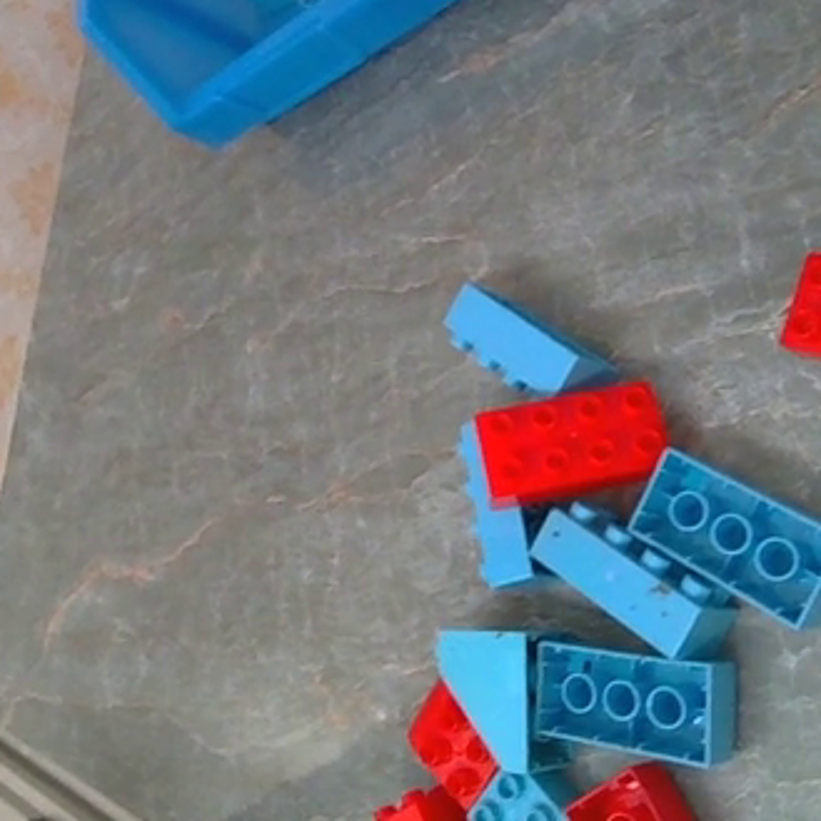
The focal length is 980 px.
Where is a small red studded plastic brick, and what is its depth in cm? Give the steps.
Position in the image: (557, 447)
Opposite edges: (486, 464), (661, 425)
Span in the image = sqrt((661 - 486)**2 + (464 - 425)**2) = 179 px
Real span ~ 6.2 cm
Distance = focal length * real span / span in the image = 980 * 6.2 / 179 = 33.9 cm
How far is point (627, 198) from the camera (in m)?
0.380
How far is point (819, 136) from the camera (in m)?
0.334
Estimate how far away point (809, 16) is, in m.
0.343
